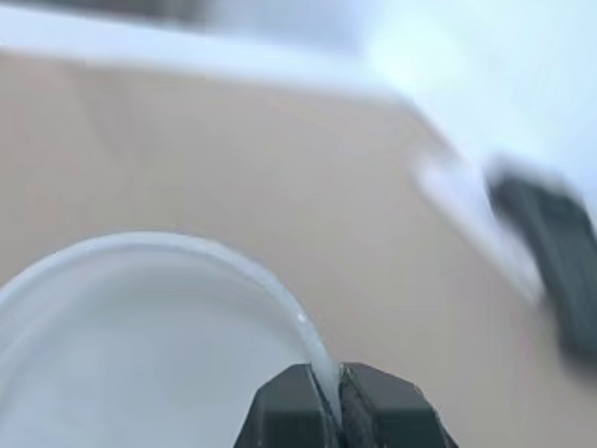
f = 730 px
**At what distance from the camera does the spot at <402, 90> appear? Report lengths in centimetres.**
About 93.5 cm.

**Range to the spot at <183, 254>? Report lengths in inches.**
About 4.8 in.

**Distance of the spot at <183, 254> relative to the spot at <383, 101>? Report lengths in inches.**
About 31.1 in.

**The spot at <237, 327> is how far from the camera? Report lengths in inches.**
About 4.7 in.

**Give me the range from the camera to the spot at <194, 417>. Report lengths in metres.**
About 0.117 m.

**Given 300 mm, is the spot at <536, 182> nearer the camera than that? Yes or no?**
No.

